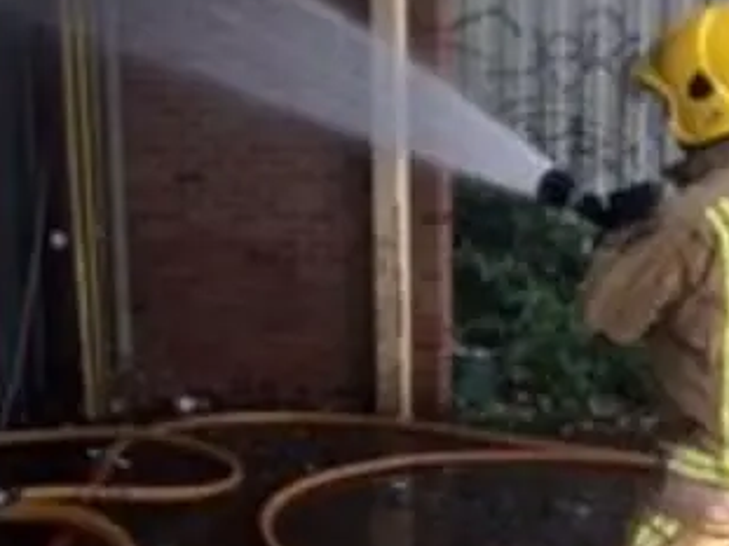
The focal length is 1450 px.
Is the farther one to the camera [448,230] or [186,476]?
[448,230]

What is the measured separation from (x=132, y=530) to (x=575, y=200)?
2.24m

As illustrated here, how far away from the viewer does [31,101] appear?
624 cm

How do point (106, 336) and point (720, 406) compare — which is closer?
point (720, 406)

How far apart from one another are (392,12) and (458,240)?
5.63ft

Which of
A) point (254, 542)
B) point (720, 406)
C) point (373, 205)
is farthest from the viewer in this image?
point (373, 205)

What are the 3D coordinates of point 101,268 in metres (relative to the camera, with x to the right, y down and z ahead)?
(-1.14, -0.02, 6.25)

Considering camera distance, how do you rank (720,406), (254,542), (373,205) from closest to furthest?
(720,406) < (254,542) < (373,205)

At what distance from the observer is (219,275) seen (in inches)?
246

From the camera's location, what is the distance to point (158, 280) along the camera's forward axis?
631 cm

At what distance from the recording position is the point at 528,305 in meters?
6.82

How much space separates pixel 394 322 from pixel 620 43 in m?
2.78

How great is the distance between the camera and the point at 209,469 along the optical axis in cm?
506

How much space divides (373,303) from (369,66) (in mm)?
972

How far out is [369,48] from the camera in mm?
5869

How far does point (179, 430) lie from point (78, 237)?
1115mm

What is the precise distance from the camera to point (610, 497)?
488 cm

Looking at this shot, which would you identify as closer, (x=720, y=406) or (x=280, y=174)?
(x=720, y=406)

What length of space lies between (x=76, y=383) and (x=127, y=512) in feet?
6.29

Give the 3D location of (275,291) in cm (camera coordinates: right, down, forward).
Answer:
(-38, 8, 618)

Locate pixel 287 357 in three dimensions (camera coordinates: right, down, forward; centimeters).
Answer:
(-33, 36, 619)

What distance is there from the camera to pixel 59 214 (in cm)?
622

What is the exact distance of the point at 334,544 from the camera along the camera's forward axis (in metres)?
4.28
